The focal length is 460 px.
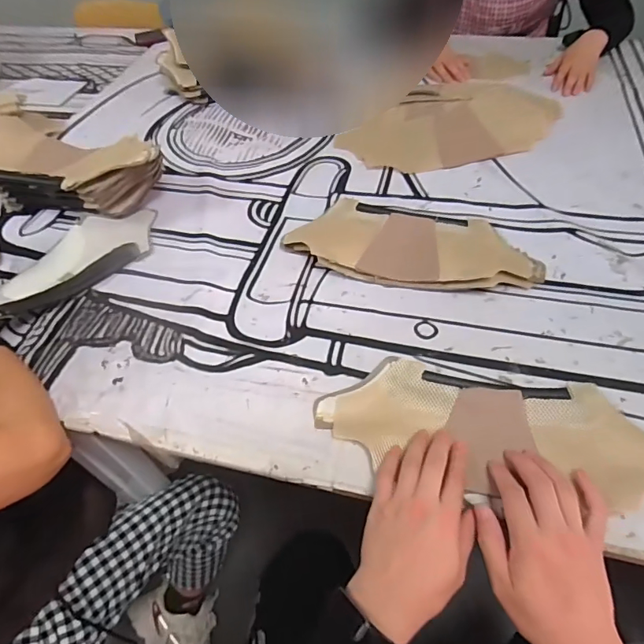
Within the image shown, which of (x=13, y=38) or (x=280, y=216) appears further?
(x=13, y=38)

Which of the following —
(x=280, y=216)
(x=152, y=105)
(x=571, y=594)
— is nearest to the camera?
(x=571, y=594)

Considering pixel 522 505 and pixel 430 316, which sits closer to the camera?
pixel 522 505

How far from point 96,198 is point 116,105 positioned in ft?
1.392

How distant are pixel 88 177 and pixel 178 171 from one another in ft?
0.616

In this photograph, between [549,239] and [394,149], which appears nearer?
[549,239]

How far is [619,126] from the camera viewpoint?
78.2 centimetres

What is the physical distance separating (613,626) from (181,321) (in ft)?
1.815

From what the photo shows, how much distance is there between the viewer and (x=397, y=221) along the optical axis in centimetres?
67.1

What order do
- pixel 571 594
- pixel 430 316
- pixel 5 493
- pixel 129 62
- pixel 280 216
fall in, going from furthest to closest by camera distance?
pixel 129 62 → pixel 280 216 → pixel 430 316 → pixel 5 493 → pixel 571 594

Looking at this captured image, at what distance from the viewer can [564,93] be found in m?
0.874

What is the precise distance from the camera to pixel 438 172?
0.774 meters

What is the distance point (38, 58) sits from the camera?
1.225 meters

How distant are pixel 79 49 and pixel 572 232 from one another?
131.4 centimetres

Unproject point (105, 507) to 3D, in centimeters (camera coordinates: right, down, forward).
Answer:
(-36.4, 31.2, 77.6)

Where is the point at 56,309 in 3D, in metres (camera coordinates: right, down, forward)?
(-0.377, -0.017, 0.653)

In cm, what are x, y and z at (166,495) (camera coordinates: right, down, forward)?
(-25.9, 29.0, 76.9)

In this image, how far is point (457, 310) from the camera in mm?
608

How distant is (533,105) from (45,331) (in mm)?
878

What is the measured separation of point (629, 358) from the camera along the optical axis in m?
0.542

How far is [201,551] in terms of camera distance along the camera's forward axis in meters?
0.803

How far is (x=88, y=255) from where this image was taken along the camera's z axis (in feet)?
2.327

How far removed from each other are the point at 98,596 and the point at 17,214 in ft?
2.085
